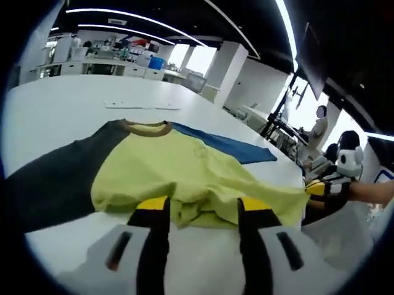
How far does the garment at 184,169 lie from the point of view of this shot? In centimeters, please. Approx. 23.4 cm
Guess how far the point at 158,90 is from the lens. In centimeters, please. Approx. 66.3 cm
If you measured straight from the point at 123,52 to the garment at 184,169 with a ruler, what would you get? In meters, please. Approx. 6.197 m
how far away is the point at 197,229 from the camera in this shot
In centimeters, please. Approx. 14.3 cm
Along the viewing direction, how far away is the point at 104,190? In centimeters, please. Approx. 12.1 cm
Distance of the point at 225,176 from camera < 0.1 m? Nope
